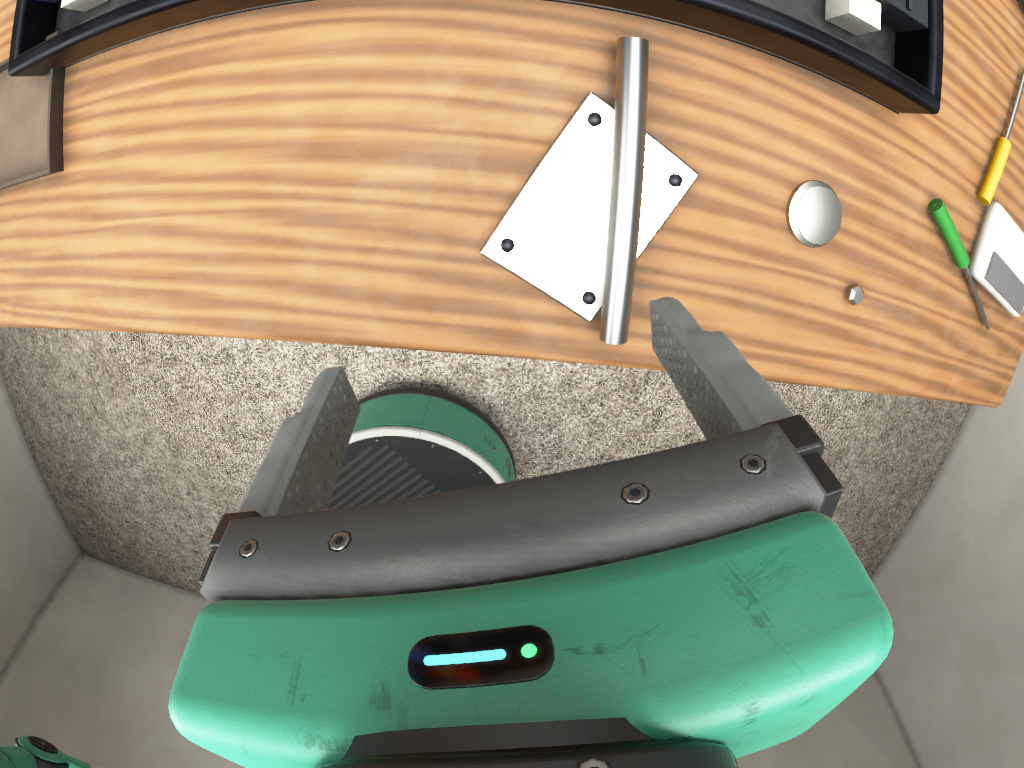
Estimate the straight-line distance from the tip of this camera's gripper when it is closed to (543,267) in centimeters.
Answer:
24.9

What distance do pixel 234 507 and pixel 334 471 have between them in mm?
1765

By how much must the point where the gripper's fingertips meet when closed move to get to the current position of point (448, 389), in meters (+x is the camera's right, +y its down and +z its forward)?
(-0.173, 0.025, 1.140)

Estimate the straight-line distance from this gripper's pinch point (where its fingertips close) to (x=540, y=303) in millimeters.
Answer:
263

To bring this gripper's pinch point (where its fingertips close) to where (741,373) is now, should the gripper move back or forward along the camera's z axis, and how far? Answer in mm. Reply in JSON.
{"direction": "back", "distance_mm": 55}

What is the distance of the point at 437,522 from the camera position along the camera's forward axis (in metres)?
0.074

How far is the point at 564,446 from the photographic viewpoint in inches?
55.10

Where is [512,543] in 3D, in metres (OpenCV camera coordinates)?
(0.000, 0.024, 0.068)

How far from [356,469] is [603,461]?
74.6 centimetres

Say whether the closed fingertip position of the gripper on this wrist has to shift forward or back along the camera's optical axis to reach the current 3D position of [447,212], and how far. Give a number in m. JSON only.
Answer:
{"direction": "forward", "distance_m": 0.214}

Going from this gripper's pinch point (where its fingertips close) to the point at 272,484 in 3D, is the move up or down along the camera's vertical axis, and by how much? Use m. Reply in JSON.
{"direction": "down", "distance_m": 0.036}

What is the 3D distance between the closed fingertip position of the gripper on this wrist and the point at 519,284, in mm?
257

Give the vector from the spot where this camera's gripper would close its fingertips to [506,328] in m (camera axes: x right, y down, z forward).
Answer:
(0.000, -0.041, 0.264)

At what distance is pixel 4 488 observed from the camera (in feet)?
4.065

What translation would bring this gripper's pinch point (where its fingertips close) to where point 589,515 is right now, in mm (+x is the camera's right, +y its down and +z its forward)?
(17, 30, -95)

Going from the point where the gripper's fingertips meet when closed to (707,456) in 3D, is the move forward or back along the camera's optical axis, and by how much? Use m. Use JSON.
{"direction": "back", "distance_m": 0.091}

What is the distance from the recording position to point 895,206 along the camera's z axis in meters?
0.362

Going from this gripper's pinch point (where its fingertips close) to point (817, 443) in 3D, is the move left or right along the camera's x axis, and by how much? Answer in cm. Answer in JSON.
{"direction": "right", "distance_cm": 6.9}

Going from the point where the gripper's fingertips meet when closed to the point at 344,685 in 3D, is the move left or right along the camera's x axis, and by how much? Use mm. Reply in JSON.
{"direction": "left", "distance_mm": 17}

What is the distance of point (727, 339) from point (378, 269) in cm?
34.2
